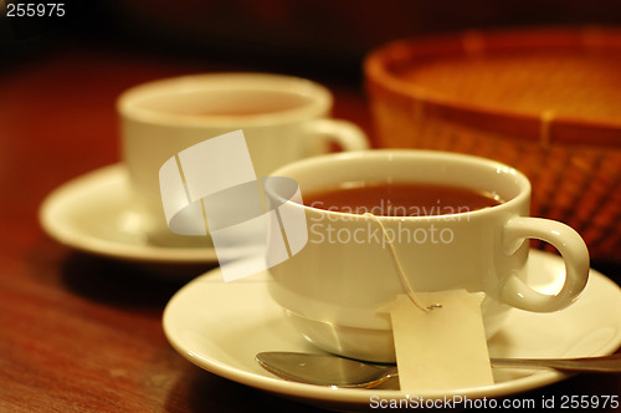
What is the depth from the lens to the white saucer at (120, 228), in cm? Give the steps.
Edge pixels: (38, 210), (216, 260)
Physical size across the line of sight ≈ 7.9 cm
Size in pixels = √((216 - 38)² + (260 - 210)²) = 185 px
Focal length ≈ 1580 px
Distance from the camera = focal length · physical size / size in pixels = 1580 · 7.9 / 185 = 67.5 cm
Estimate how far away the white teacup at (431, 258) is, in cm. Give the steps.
Edge pixels: (267, 270), (590, 268)
Physical size across the line of sight ≈ 11.1 cm
Size in pixels = √((590 - 267)² + (270 - 268)²) = 323 px
Distance from the camera = focal length · physical size / size in pixels = 1580 · 11.1 / 323 = 54.3 cm
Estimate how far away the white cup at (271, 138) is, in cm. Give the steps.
Edge pixels: (121, 144), (368, 144)
Physical size across the line of sight ≈ 10.2 cm
Size in pixels = 368 - 121 = 247 px
Distance from the camera = focal length · physical size / size in pixels = 1580 · 10.2 / 247 = 65.2 cm
